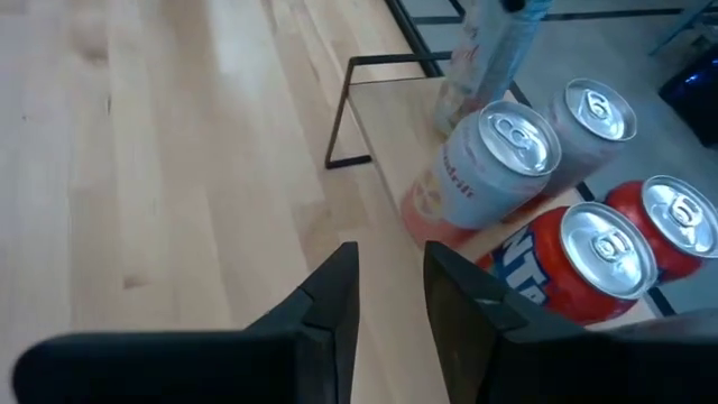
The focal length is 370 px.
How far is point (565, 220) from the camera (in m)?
0.193
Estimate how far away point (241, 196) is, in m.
0.448
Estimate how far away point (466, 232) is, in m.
0.265
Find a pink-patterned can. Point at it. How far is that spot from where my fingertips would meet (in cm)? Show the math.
Where the fingertips would meet: pixel (394, 264), depth ≈ 10.9 cm
Pink-patterned can: pixel (497, 158), depth ≈ 20.8 cm
Ahead = object depth - fingertip depth = 20.8 - 10.9 = 9.9 cm
Right of the fingertips ≈ 6.8 cm
Down from the fingertips ≈ -4.3 cm
Total distance = √(ahead² + right² + down²) = √(9.9² + 6.8² + (-4.3)²) = 12.8 cm
